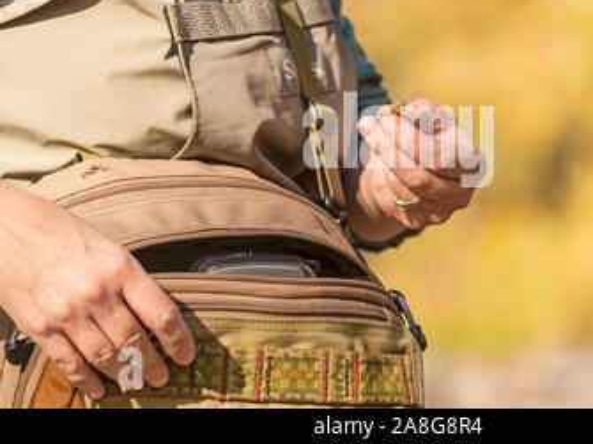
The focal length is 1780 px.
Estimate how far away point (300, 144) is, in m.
1.22
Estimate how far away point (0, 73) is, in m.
1.10
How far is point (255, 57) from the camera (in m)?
1.18
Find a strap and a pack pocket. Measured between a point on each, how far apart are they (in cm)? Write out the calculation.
Strap: at (291, 377), depth: about 108.4 cm
Pack pocket: at (284, 345), depth: about 108.6 cm
Difference across the image: about 2.0 cm
Depth difference = 108.6 - 108.4 = 0.2 cm
Straight-line distance = sqrt(difference across the image^2 + depth difference^2) = sqrt(2.0^2 + 0.2^2) = 2.0 cm
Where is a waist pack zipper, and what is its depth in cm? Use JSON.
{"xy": [176, 186], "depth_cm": 110.4}
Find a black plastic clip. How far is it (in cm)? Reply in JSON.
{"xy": [409, 319], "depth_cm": 119.0}
